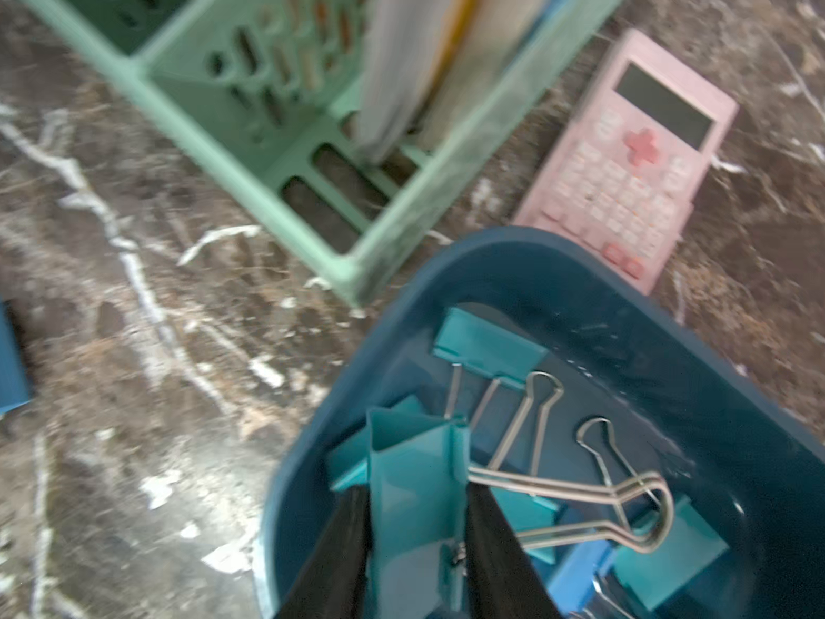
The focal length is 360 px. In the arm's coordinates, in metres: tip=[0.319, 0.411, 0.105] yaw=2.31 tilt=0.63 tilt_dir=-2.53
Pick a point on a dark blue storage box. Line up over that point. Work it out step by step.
Dark blue storage box: pixel (824, 556)
Going straight down, the gripper lands at: (413, 506)
Error right in the picture ~ 0.200 m
Error up in the picture ~ -0.046 m
Picture right, in the arm's axes = (cos(yaw), sin(yaw)) = (cos(2.31), sin(2.31)) = (-0.674, 0.739)
Picture up, in the arm's axes = (-sin(yaw), cos(yaw)) = (-0.739, -0.674)
Move = error right * picture right + error up * picture up = 0.200 * (-0.674, 0.739) + (-0.046) * (-0.739, -0.674) = (-0.101, 0.179) m
New position = tip + move = (0.319, 0.411) + (-0.101, 0.179) = (0.218, 0.590) m
Length of the move = sqrt((-0.101)**2 + 0.179**2) = 0.206 m
Already lined up (within 0.02 m)? 0.206 >= 0.02, so no
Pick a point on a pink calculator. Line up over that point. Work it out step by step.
Pink calculator: pixel (610, 194)
Going straight down, the gripper lands at: (413, 506)
Error right in the picture ~ 0.111 m
Error up in the picture ~ 0.121 m
Picture right, in the arm's axes = (cos(yaw), sin(yaw)) = (cos(2.31), sin(2.31)) = (-0.674, 0.739)
Picture up, in the arm's axes = (-sin(yaw), cos(yaw)) = (-0.739, -0.674)
Move = error right * picture right + error up * picture up = 0.111 * (-0.674, 0.739) + 0.121 * (-0.739, -0.674) = (-0.164, 0.000) m
New position = tip + move = (0.319, 0.411) + (-0.164, 0.000) = (0.155, 0.411) m
Length of the move = sqrt((-0.164)**2 + 0.000**2) = 0.164 m
Already lined up (within 0.02 m)? 0.164 >= 0.02, so no
